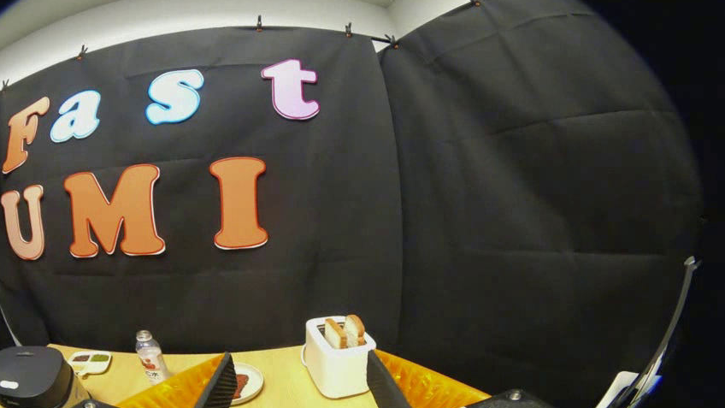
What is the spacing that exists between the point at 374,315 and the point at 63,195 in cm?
118.9

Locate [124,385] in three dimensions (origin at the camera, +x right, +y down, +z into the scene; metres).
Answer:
(-0.580, 0.527, 0.339)

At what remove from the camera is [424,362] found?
0.79m

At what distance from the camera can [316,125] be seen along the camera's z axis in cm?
88.0

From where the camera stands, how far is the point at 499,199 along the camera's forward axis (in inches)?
26.95

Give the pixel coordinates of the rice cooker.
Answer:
[23,378]

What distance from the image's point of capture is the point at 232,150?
753 millimetres

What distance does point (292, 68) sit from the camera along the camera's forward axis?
0.85 m

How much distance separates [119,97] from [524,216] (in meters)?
1.27

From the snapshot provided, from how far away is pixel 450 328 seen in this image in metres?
0.74

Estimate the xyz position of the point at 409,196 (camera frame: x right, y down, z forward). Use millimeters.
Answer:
(169, -33, 961)

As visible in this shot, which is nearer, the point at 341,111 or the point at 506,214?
the point at 506,214

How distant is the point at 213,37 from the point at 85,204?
81.4 centimetres

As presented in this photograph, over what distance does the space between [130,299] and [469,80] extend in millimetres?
1328

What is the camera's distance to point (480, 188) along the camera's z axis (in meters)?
0.73

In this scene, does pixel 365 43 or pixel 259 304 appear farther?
pixel 365 43

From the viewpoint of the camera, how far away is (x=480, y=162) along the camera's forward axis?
0.74 m

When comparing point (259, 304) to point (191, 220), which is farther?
point (259, 304)
